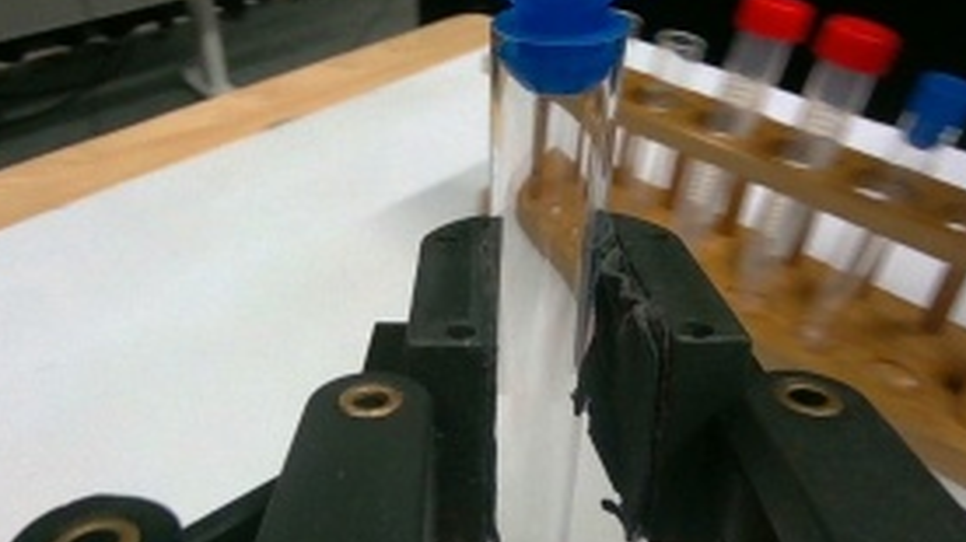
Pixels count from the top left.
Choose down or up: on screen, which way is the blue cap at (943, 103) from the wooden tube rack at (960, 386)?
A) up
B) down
A)
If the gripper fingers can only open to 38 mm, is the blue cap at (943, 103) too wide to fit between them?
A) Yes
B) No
B)
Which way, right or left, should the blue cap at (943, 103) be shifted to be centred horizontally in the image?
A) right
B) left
B)
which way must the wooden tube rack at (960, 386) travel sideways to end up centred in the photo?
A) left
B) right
A)
